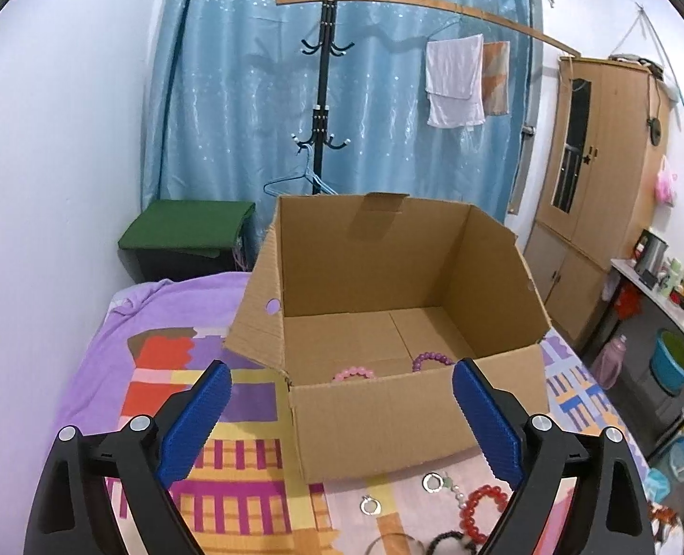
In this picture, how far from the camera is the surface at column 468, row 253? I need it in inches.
18.0 in
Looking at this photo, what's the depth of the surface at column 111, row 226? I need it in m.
0.837 m
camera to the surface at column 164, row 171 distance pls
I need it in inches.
42.2 in
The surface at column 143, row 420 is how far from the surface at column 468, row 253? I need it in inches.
19.1 in
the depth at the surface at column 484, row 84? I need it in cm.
90.3 cm
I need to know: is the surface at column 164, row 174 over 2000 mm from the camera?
No
